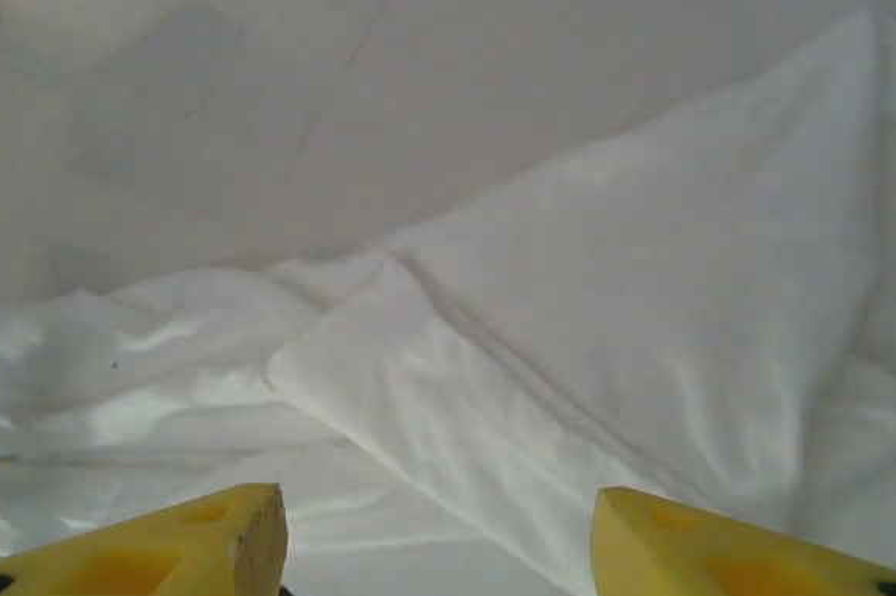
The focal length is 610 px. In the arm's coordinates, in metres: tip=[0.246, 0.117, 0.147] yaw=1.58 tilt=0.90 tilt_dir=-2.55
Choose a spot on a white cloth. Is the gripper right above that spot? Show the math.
White cloth: pixel (676, 312)
Where the gripper would land: (668, 481)
Error right in the image ≈ 0.008 m
Error up in the image ≈ 0.057 m
Image right, in the arm's axes = (cos(yaw), sin(yaw)) = (cos(1.58), sin(1.58)) = (-0.009, 1.000)
Image up, in the arm's axes = (-sin(yaw), cos(yaw)) = (-1.000, -0.009)
Move = error right × image right + error up × image up = 0.008 × (-0.009, 1.000) + 0.057 × (-1.000, -0.009) = (-0.057, 0.007) m
New position = tip + move = (0.246, 0.117) + (-0.057, 0.007) = (0.189, 0.124) m
Distance to move = √((-0.057)² + 0.007²) = 0.057 m
Lined up (within 0.02 m)? 0.057 ≥ 0.02, so no
